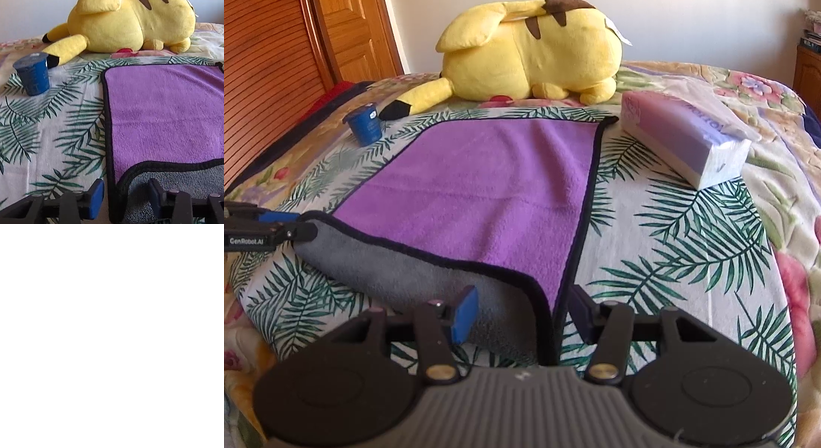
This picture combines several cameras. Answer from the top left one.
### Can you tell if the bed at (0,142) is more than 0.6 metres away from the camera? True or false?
False

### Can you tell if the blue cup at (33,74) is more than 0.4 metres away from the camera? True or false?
False

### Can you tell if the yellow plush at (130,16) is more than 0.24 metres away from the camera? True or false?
True

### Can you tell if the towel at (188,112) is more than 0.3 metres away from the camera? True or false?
False

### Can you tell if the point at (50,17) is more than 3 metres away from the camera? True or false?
False

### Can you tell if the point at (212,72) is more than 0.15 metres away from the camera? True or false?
True

